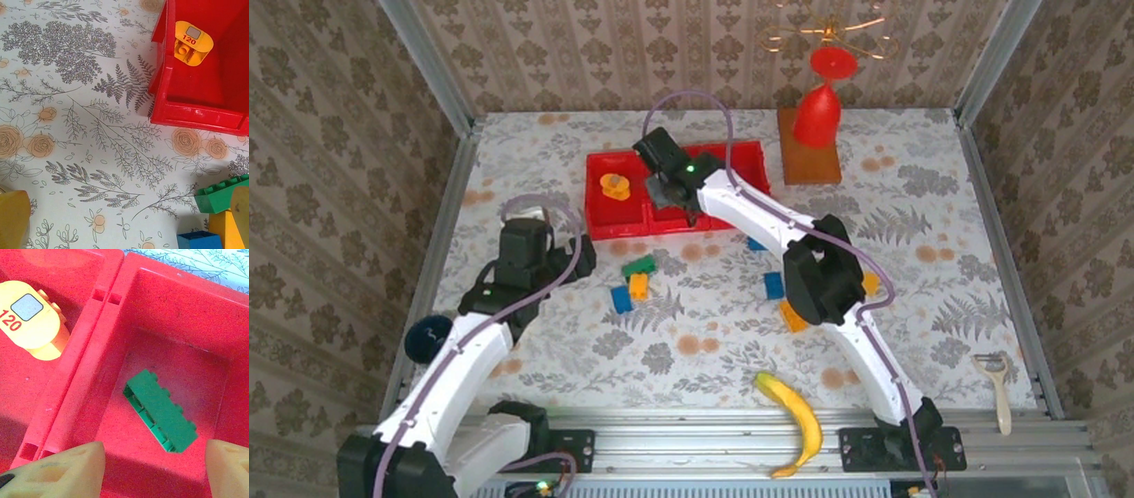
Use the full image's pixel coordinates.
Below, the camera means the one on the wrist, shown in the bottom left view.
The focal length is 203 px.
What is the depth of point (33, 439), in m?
0.095
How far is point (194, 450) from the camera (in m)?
0.174
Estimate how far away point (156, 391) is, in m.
0.149
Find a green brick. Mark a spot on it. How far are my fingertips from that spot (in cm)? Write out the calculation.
Where the fingertips would meet: pixel (155, 450), depth ≈ 9.3 cm
Green brick: pixel (161, 417), depth ≈ 14.4 cm
Forward = object depth − fingertip depth = 14.4 − 9.3 = 5.1 cm
Right of the fingertips ≈ 0.5 cm
Down from the fingertips ≈ -0.4 cm
Straight-line distance = √(forward² + right² + down²) = √(5.1² + 0.5² + (-0.4)²) = 5.1 cm
